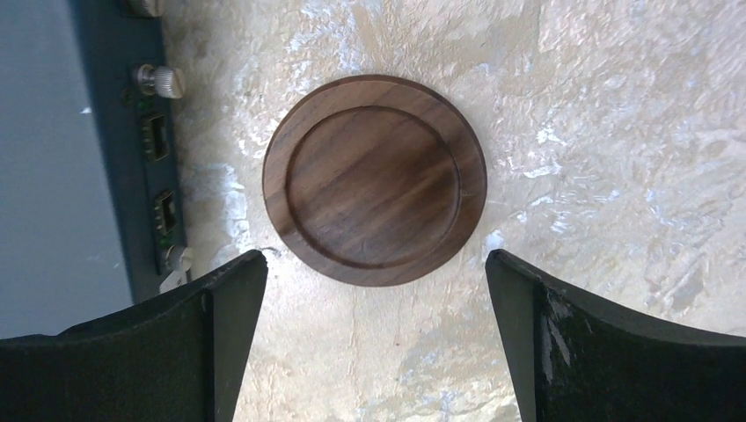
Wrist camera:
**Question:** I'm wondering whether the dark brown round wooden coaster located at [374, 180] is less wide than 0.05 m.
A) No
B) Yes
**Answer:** A

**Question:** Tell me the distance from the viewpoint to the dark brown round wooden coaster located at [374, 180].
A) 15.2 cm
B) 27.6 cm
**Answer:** A

